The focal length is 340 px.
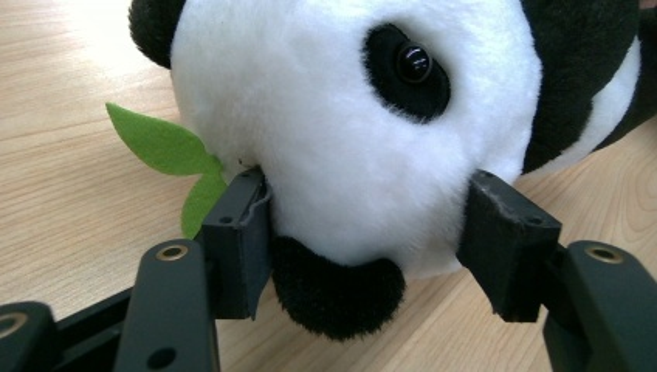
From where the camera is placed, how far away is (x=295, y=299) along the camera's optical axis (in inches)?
3.15

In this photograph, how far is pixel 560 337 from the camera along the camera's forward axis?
0.201 ft

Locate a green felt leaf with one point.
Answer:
(166,151)

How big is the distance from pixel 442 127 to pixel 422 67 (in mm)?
14

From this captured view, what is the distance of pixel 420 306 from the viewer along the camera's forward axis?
0.15m

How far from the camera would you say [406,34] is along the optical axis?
0.07m

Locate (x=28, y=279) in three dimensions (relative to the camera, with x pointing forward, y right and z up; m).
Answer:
(0.114, -0.103, -0.032)

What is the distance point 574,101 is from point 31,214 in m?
0.19

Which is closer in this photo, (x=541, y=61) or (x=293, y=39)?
(x=293, y=39)

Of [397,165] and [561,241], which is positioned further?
[561,241]

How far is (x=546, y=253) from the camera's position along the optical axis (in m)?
0.07

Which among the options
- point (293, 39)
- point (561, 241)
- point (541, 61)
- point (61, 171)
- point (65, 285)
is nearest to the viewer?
point (293, 39)

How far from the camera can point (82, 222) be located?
12.9 centimetres

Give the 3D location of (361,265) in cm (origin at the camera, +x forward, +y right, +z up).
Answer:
(8.4, 0.8, -2.0)

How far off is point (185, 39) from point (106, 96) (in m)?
0.10

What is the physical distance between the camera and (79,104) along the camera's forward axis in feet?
0.51

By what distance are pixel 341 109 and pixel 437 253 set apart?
0.146 ft

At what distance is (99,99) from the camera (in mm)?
161
